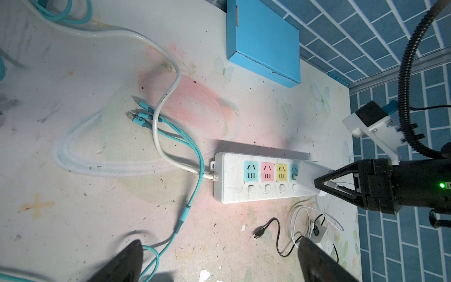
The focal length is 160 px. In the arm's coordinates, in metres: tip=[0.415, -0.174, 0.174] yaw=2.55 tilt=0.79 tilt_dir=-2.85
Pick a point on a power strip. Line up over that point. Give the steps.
Power strip: pixel (256, 177)
Where the gripper would land: (161, 200)
Gap right in the image ≈ 0.153 m
Gap up in the image ≈ 0.027 m
Image right, in the arm's axes = (cos(yaw), sin(yaw)) = (cos(2.55), sin(2.55)) = (-0.830, 0.558)
Image up, in the arm's axes = (-sin(yaw), cos(yaw)) = (-0.558, -0.830)
Move = gap right × image right + gap up × image up = 0.153 × (-0.830, 0.558) + 0.027 × (-0.558, -0.830) = (-0.142, 0.063) m
New position = tip + move = (0.415, -0.174) + (-0.142, 0.063) = (0.273, -0.111) m
Length of the move = √((-0.142)² + 0.063²) = 0.155 m
Lined up to begin with (within 0.02 m)? 0.155 ≥ 0.02, so no
